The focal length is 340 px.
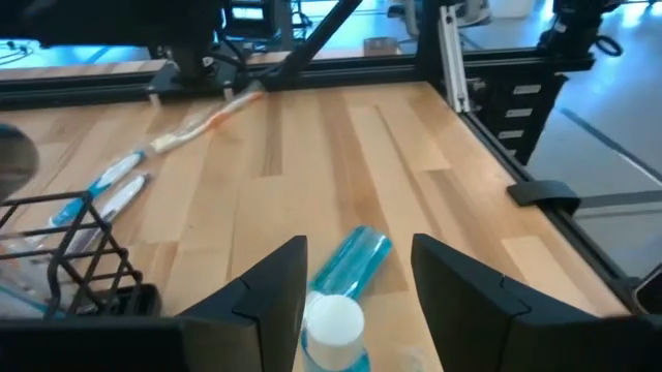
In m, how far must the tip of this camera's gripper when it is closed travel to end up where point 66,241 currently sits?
0.134

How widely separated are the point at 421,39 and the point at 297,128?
241mm

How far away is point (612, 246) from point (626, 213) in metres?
0.254

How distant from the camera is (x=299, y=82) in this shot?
20.07 inches

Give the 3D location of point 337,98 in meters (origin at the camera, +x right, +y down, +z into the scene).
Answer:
(0.007, -0.132, 0.490)

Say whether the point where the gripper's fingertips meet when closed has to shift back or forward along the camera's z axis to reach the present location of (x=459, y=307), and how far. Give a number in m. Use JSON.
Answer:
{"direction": "back", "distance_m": 0.034}

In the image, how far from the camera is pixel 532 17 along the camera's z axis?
12.398 ft

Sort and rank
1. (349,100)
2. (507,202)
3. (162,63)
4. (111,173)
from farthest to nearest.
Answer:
(162,63) → (349,100) → (111,173) → (507,202)

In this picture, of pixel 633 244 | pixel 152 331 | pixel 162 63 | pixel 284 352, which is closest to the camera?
pixel 152 331

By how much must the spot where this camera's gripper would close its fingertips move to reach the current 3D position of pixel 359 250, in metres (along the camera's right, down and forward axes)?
(0.009, 0.026, 0.139)

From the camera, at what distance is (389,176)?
34.4cm

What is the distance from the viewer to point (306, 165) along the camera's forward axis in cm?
36.2

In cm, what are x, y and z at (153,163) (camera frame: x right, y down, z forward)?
(-20.0, -2.8, 37.1)

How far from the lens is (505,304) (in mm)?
62

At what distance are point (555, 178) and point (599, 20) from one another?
4.396 ft

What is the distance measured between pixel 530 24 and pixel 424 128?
408.9cm

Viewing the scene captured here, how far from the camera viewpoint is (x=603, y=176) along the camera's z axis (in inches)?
64.66

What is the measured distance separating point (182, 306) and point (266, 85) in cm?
36.3

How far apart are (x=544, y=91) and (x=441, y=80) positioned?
193mm

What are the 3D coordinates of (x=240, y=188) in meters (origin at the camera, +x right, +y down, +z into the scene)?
(-0.092, -0.001, 0.334)

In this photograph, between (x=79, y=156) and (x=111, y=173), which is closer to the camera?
(x=111, y=173)

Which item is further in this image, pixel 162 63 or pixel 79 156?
pixel 162 63

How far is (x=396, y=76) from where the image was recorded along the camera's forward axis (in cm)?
52.4

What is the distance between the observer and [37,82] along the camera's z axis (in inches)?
20.29

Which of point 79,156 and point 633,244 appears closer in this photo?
point 79,156

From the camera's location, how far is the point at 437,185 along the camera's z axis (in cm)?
33.2

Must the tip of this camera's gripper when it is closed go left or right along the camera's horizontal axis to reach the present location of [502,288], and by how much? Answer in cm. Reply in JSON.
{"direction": "right", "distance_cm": 2.5}
